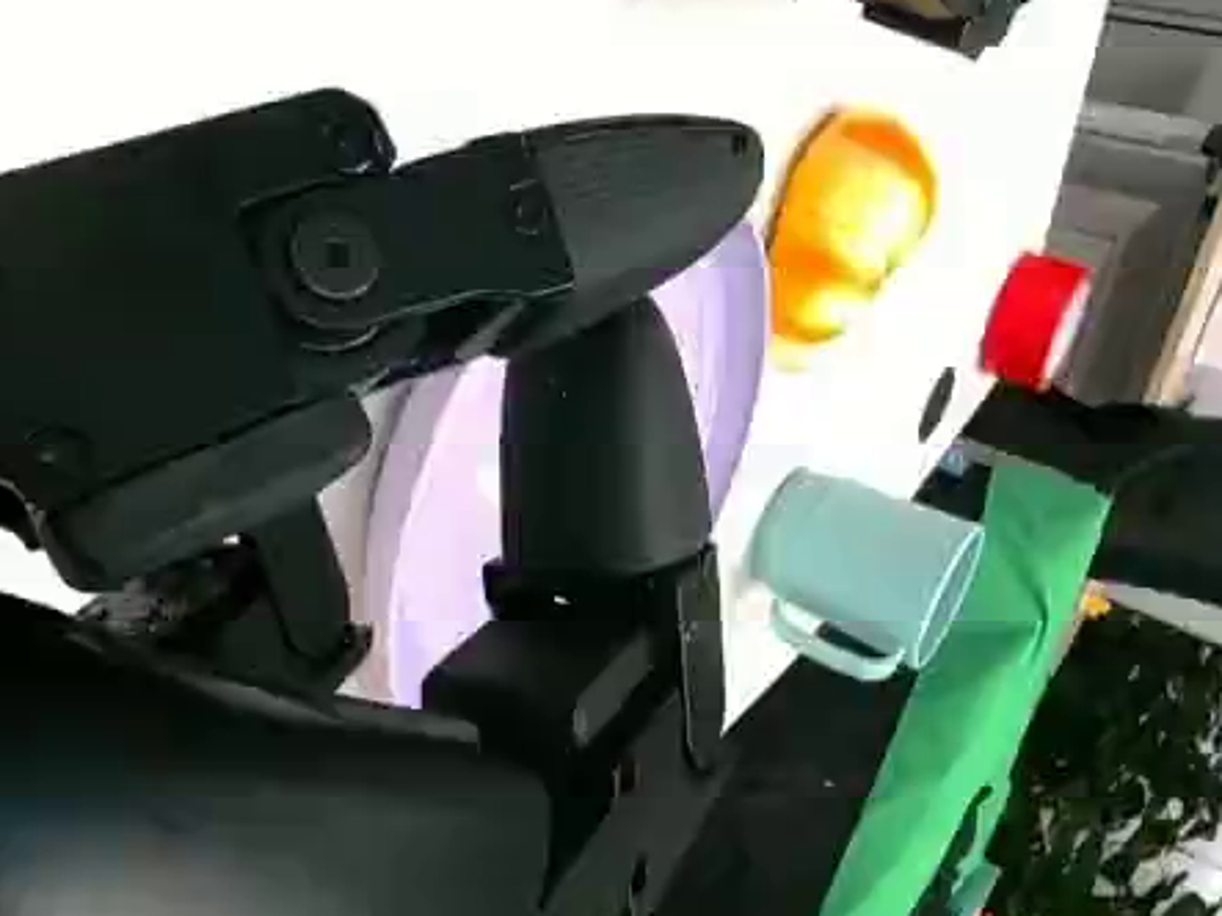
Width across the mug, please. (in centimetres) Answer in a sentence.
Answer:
The mug measures 11.4 centimeters across.
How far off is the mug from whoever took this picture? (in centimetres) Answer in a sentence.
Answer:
The mug lies at roughly 52.3 centimeters from the camera.
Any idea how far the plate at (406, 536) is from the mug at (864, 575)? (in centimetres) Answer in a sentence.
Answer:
The plate and the mug sit about 31.0 centimeters from each other.
